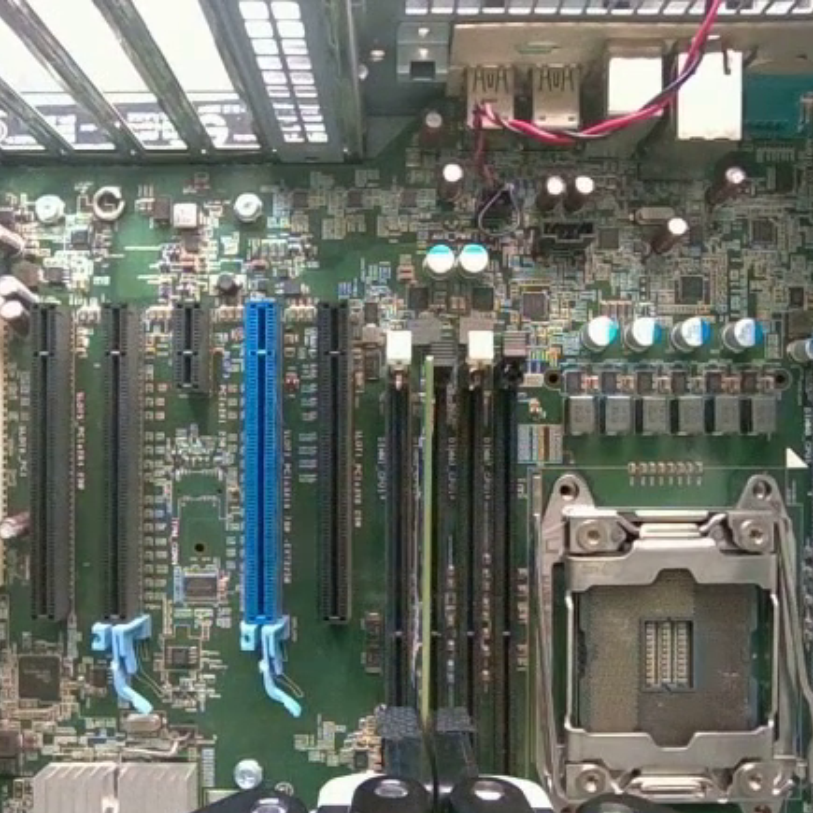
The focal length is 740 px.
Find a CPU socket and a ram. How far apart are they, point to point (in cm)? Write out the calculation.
CPU socket: pixel (666, 645), depth ≈ 21.4 cm
Ram: pixel (428, 541), depth ≈ 21.3 cm
Difference across the image ≈ 7.6 cm
Depth difference = 21.4 - 21.3 = 0.1 cm
Straight-line distance = sqrt(difference across the image^2 + depth difference^2) = sqrt(7.6^2 + 0.1^2) = 7.6 cm
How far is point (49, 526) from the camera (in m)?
0.210
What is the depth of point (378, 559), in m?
0.217
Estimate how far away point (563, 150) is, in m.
0.216
